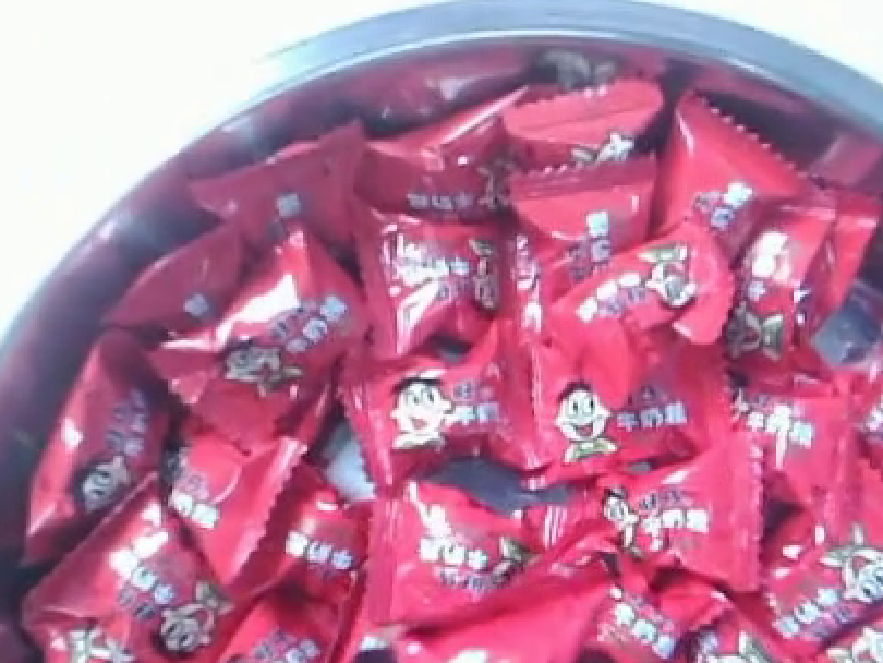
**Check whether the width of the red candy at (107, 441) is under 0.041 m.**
yes

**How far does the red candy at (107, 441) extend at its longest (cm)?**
3.9

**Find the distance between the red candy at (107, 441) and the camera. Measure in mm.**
200

